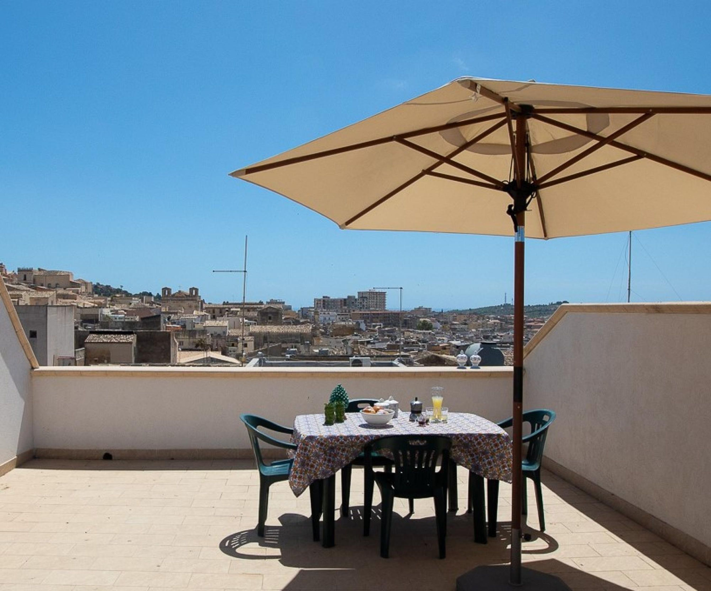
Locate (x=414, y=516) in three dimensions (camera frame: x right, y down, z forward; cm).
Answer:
(42, 159, 432)

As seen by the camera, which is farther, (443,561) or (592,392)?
(592,392)

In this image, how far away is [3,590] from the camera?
3.07 metres

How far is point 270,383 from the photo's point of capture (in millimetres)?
5977

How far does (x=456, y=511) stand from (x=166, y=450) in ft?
9.69

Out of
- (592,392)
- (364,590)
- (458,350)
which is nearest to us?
(364,590)

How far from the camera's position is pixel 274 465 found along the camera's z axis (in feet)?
13.7

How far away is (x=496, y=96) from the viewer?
8.14 feet

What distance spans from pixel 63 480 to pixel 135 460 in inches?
31.1

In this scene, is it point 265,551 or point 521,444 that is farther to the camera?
point 265,551

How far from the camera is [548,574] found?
3221 mm

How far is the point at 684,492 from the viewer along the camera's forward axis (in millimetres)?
3676

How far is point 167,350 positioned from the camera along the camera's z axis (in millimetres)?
23062

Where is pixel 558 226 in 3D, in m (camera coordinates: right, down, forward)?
(1.42, -0.48, 4.23)

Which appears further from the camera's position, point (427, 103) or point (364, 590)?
point (364, 590)

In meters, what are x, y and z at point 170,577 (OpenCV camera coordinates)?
(-1.00, 1.53, 3.26)

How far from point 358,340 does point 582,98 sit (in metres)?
24.6

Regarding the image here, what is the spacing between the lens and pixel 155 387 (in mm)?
5910

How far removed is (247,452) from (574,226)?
371 cm

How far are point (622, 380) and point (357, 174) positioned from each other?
2.57m

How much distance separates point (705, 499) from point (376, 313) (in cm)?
4878

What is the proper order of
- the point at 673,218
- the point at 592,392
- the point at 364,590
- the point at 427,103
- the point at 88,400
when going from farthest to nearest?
1. the point at 88,400
2. the point at 592,392
3. the point at 673,218
4. the point at 364,590
5. the point at 427,103

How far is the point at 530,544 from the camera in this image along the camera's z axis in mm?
3811
